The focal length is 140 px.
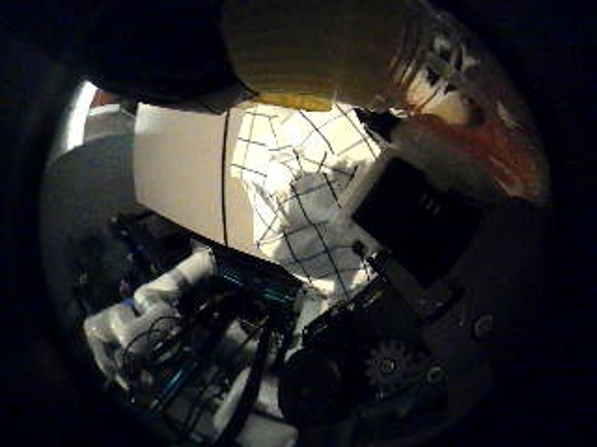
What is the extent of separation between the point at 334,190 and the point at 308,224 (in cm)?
7.1

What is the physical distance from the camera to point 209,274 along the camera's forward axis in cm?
47.8

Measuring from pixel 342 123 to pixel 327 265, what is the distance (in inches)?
9.98

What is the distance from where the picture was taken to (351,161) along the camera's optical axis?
0.212 meters

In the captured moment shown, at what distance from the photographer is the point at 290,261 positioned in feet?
0.840

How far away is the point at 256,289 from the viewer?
1.595 ft

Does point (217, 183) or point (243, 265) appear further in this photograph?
point (243, 265)

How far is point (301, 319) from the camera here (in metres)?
0.341

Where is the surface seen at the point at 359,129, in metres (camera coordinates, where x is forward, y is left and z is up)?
(0.193, -0.102, 0.147)

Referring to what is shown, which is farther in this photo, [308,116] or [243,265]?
[243,265]

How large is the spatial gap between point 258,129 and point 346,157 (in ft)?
0.575

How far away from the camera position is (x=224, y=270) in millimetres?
502

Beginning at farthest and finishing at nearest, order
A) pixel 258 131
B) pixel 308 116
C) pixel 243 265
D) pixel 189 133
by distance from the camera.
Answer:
pixel 243 265, pixel 189 133, pixel 258 131, pixel 308 116

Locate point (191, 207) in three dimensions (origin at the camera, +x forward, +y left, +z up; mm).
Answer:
(367, 318, 38)

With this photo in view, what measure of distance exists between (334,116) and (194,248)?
62.7 centimetres

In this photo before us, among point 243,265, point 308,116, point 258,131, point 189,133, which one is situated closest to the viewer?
point 308,116

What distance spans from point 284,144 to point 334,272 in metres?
0.258

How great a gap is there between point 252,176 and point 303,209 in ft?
0.431

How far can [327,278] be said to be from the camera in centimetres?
27.1

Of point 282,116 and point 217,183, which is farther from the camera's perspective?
point 217,183

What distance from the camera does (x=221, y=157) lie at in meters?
0.285

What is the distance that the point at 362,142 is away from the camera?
0.198 metres

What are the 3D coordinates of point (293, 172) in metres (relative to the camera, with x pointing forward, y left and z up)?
(0.242, 0.004, 0.084)
